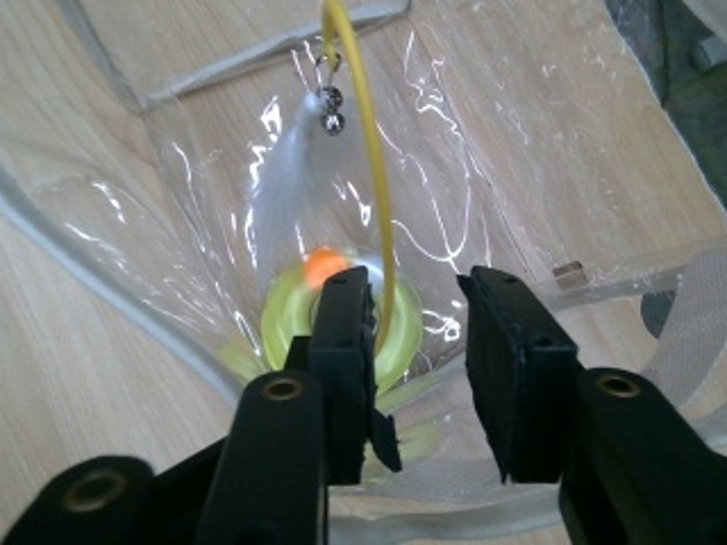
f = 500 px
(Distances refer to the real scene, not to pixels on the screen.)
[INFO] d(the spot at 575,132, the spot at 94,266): 13 in
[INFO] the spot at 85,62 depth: 12 in
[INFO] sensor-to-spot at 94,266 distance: 4 in
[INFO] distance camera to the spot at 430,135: 13 in
